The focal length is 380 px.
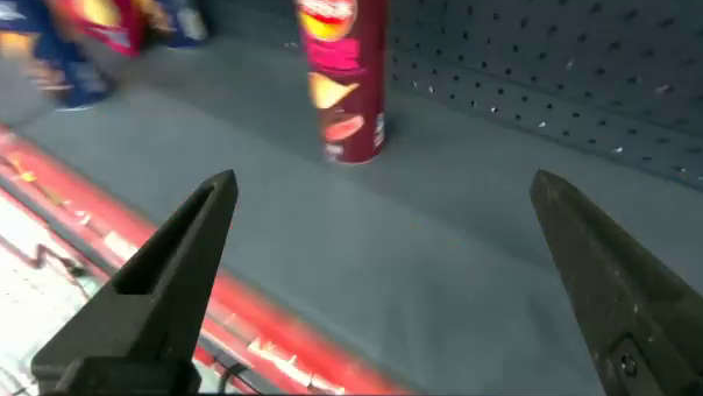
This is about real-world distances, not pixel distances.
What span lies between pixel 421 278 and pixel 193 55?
434 millimetres

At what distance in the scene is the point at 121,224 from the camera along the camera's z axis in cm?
34.6

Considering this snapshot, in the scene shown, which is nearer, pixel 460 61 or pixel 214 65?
pixel 460 61

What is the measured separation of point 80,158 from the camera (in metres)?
0.39

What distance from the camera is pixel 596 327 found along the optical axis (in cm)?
8.9

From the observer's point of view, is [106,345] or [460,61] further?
[460,61]

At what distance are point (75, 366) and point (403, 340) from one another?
0.769 feet

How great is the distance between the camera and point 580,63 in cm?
32.5

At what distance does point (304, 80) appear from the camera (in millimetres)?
477

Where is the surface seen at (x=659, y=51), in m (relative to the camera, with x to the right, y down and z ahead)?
(0.235, -0.112, 0.290)

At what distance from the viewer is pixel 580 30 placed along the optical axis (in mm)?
310

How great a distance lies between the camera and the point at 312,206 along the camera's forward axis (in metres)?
0.35

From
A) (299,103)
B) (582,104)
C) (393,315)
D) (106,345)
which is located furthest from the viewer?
(299,103)

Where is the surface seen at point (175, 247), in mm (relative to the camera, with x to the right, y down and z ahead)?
(-42, 12, 92)

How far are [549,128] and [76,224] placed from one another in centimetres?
46.6

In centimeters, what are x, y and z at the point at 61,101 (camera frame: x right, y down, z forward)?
(-32.6, -10.8, 42.8)

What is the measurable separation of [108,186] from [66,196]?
4.6 cm

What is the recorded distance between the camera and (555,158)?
376mm

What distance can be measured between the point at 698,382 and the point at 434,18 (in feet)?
1.22

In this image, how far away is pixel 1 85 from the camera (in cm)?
48.9

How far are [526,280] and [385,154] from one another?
17.3 centimetres

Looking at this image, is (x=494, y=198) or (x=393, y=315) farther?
(x=494, y=198)

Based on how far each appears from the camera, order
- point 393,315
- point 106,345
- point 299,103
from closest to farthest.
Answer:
point 106,345, point 393,315, point 299,103
